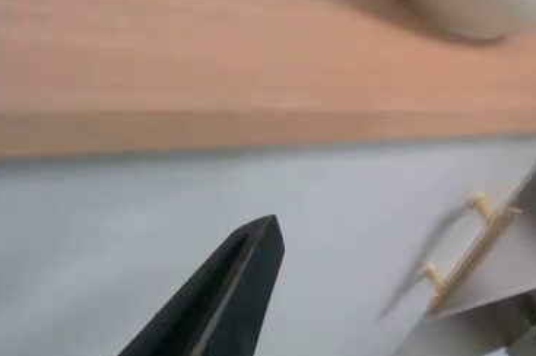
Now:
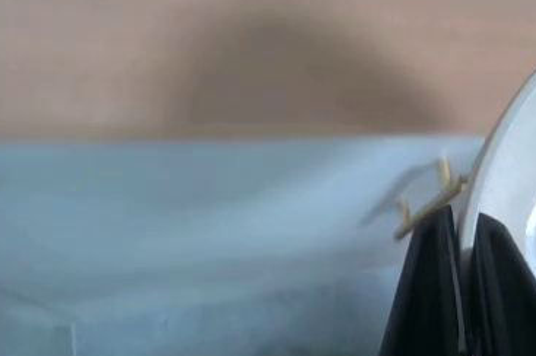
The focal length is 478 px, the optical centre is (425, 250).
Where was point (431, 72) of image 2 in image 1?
[494, 80]
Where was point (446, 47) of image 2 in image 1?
[497, 61]
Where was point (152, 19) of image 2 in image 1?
[229, 35]
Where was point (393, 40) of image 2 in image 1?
[452, 56]
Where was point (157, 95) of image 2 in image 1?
[249, 98]
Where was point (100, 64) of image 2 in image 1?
[183, 72]
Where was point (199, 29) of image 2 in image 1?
[276, 44]
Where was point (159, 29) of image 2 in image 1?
[238, 44]
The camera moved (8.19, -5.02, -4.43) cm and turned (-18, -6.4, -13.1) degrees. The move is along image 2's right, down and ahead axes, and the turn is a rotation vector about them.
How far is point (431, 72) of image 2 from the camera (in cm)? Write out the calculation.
Match in image 1: (494, 80)
Lens distortion: small
Corrected for the turn = (494, 80) rotated by (18, 6.4, 13.1) degrees = (633, -92)
Parallax in x = 633 - 431 = 202 px
Pixels from centre = 633 - 425 = 208 px
Depth = (focal length * move right - pixels from centre * move ahead) / parallax = (478 * 8.19 - 208 * (-4.43)) / 202 = (3914.82 - (-921.44)) / 202 = 4836.26 / 202 = 23.9 cm
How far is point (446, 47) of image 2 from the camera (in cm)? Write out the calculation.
Match in image 1: (497, 61)
Lens distortion: small
Corrected for the turn = (497, 61) rotated by (18, 6.4, 13.1) degrees = (644, -118)
Parallax in x = 644 - 446 = 198 px
Pixels from centre = 644 - 425 = 219 px
Depth = (focal length * move right - pixels from centre * move ahead) / parallax = (478 * 8.19 - 219 * (-4.43)) / 198 = (3914.82 - (-970.17)) / 198 = 4884.99 / 198 = 24.7 cm
